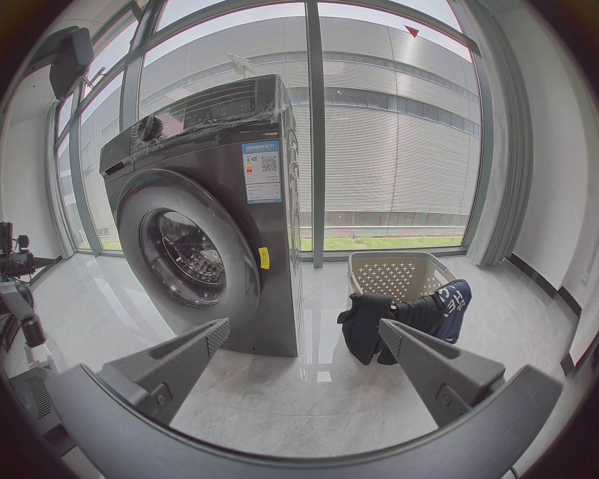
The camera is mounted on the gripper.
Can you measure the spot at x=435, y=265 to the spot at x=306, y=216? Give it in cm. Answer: Estimated: 79.2 centimeters.
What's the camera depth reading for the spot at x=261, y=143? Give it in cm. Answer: The camera is 24.9 centimeters from the spot at x=261, y=143.
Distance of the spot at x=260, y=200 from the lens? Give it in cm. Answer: Maybe 29.3 centimeters.
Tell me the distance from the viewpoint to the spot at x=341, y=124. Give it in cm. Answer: Roughly 86.9 centimeters.
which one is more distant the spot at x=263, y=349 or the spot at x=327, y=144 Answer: The spot at x=327, y=144 is deeper.
